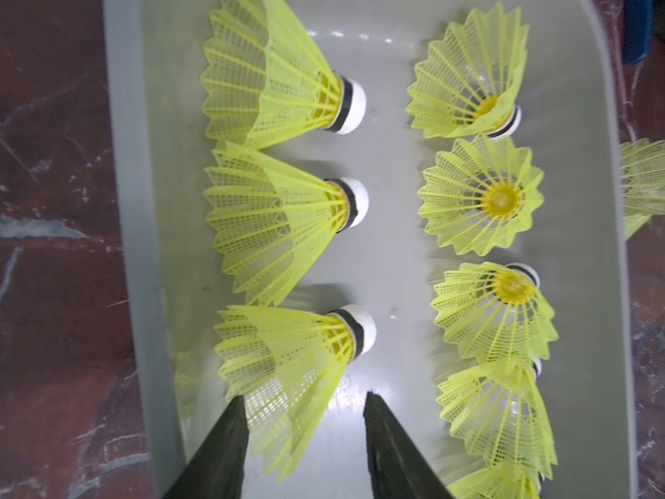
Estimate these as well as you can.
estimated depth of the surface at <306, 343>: 4 in
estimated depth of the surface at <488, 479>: 8 in
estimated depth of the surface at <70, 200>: 4 in
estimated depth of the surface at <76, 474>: 4 in
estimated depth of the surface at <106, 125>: 5 in
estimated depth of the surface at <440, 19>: 7 in
